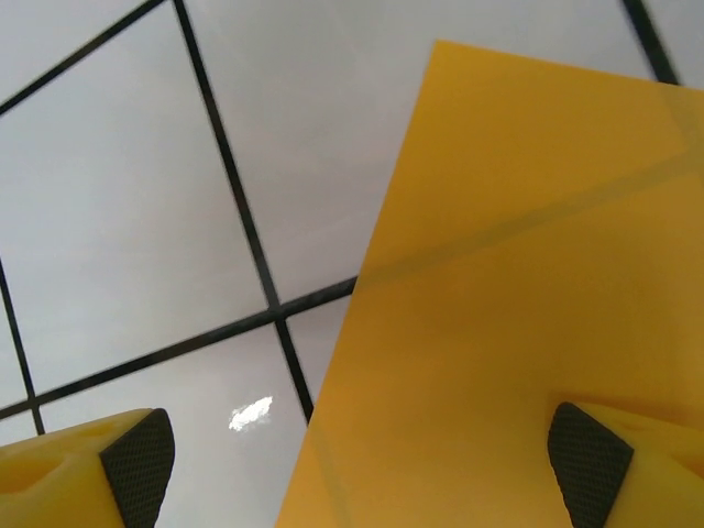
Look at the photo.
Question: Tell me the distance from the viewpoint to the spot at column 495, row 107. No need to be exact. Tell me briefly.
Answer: The distance from the camera to the spot at column 495, row 107 is 4 in.

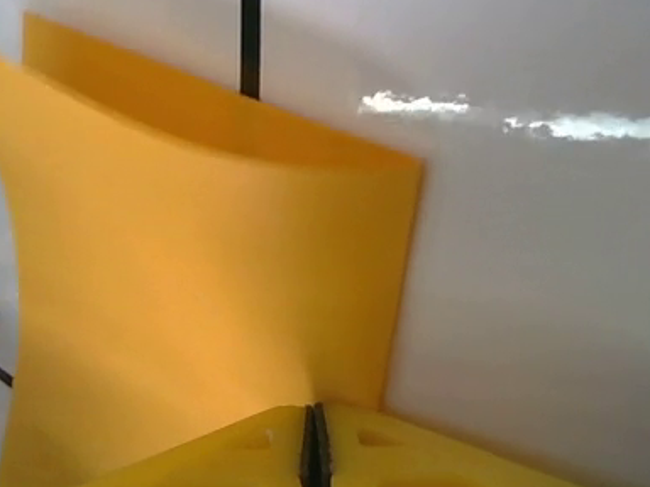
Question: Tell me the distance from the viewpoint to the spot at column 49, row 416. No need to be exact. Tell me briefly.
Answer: The distance from the camera to the spot at column 49, row 416 is 6 in.

